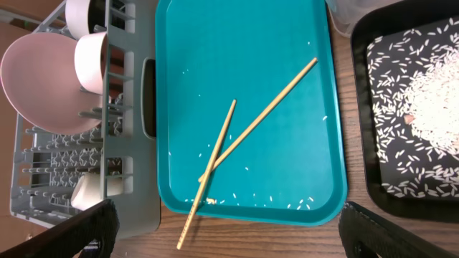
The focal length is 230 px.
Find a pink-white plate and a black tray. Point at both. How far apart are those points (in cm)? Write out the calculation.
Pink-white plate: pixel (40, 82), depth ≈ 38.6 cm
Black tray: pixel (410, 13), depth ≈ 21.1 cm
Offset in the image plane ≈ 48.1 cm
Depth offset = 38.6 - 21.1 = 17.5 cm
Distance = √(offset in the image plane² + depth offset²) = √(48.1² + 17.5²) = 51.2 cm
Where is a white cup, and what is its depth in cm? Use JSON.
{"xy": [87, 198], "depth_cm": 36.2}
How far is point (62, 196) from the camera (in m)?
0.574
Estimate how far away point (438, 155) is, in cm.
20.9
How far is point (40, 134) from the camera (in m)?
0.670
